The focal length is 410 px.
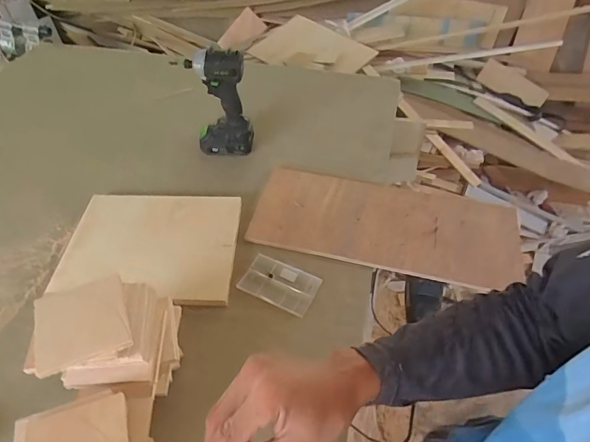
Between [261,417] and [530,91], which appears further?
[530,91]

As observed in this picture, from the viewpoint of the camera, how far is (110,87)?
127.4 cm

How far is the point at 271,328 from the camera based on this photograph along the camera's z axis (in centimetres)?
66.5

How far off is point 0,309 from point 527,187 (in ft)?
6.001

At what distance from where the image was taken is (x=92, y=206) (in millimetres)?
826

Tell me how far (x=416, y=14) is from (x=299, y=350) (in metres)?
1.885

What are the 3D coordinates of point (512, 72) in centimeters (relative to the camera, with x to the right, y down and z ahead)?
(96.2, -66.0, 190.4)

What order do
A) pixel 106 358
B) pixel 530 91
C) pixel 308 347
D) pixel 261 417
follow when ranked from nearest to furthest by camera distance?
1. pixel 261 417
2. pixel 106 358
3. pixel 308 347
4. pixel 530 91

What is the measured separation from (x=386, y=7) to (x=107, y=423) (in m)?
1.843

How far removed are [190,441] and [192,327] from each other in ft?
0.565

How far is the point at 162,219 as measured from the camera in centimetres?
78.5

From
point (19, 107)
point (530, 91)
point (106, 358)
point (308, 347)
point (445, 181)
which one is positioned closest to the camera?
point (106, 358)

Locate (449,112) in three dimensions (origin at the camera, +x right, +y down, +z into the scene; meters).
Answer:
(0.631, -0.446, 1.746)

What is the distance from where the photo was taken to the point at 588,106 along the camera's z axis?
1905mm

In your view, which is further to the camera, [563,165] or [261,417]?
[563,165]

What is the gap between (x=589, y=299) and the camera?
0.337 m

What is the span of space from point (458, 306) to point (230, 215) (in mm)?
507

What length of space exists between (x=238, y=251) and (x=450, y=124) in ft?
3.289

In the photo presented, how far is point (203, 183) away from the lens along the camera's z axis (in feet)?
2.907

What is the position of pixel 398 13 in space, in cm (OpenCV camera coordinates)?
(47.3, -95.7, 194.0)

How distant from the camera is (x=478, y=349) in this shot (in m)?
0.379

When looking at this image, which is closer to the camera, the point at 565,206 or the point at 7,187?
the point at 7,187

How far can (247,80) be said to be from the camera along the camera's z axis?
1.178 m
